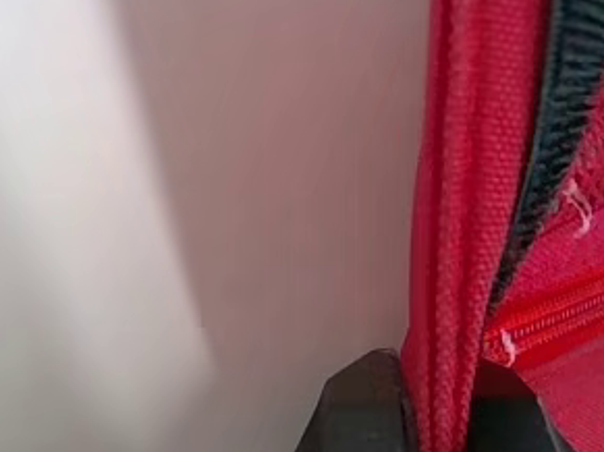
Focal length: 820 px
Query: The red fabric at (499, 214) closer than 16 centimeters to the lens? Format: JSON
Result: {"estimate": true}
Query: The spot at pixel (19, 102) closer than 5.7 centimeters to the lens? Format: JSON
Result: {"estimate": false}
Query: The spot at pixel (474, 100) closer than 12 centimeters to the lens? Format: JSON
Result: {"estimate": true}
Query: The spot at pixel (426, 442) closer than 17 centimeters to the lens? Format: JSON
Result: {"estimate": true}
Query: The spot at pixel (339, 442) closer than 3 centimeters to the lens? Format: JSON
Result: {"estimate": false}
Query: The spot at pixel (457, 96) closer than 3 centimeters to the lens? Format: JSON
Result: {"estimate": false}
